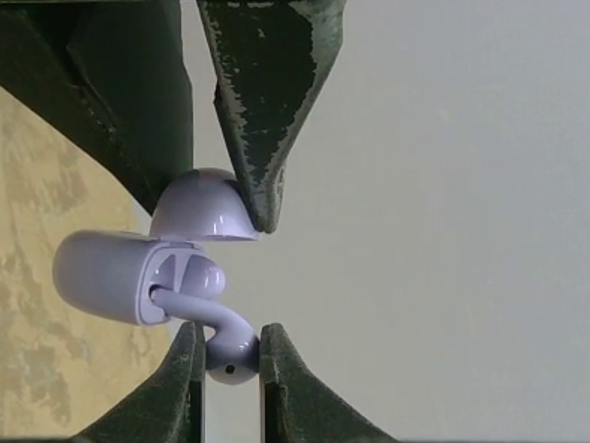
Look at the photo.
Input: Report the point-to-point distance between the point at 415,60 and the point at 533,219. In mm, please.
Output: 171 millimeters
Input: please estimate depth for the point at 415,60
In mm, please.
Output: 539 millimeters
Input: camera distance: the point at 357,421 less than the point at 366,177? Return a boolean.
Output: true
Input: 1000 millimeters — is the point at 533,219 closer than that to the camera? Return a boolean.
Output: true
